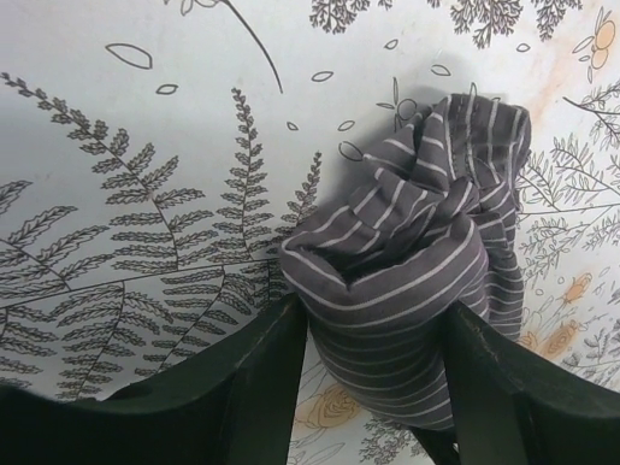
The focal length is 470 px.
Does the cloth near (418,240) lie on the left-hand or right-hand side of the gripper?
To reach the cloth, the hand has to go right.
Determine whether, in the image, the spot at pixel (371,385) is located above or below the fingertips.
The spot at pixel (371,385) appears below the fingertips in the image.
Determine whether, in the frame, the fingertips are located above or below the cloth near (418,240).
In the frame, the fingertips are below the cloth near (418,240).
